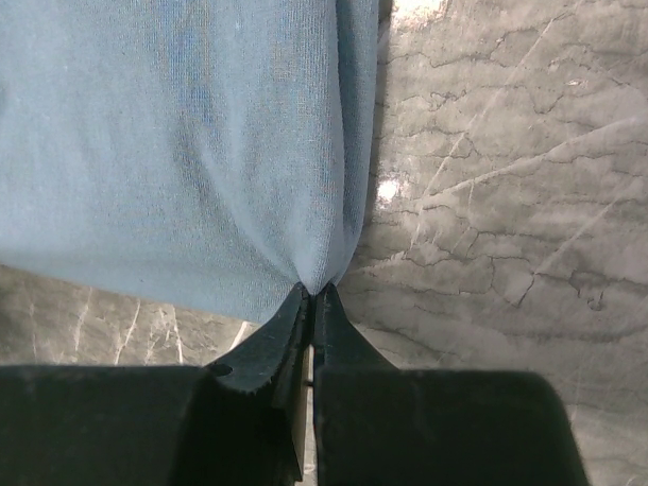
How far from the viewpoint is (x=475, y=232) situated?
0.407 ft

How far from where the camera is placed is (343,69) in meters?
0.117

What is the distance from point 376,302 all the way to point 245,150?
0.068 meters

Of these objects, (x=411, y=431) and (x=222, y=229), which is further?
(x=222, y=229)

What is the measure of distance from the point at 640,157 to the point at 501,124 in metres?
0.034

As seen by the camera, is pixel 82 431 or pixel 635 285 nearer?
pixel 82 431

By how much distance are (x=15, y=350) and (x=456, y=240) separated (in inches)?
11.49

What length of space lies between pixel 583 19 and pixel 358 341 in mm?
92

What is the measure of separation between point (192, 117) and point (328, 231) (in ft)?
0.204

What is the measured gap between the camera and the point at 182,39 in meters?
0.133

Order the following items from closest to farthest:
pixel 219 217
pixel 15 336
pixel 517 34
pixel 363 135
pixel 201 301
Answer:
1. pixel 517 34
2. pixel 363 135
3. pixel 219 217
4. pixel 201 301
5. pixel 15 336

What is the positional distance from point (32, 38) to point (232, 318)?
0.134 metres

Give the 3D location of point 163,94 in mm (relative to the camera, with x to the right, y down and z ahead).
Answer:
(-55, -51, 143)

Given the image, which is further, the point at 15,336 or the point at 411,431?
the point at 15,336

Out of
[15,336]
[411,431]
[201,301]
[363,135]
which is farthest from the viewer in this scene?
[15,336]

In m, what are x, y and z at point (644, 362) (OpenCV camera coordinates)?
(0.092, 0.034, 0.117)

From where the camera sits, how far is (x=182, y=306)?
19.0 centimetres

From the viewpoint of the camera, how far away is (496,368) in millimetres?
140

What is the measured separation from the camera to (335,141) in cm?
12.0

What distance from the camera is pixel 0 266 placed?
244 mm

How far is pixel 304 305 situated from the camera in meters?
0.119

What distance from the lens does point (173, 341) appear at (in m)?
0.201

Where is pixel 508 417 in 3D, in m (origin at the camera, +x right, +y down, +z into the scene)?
(0.014, 0.013, 0.031)
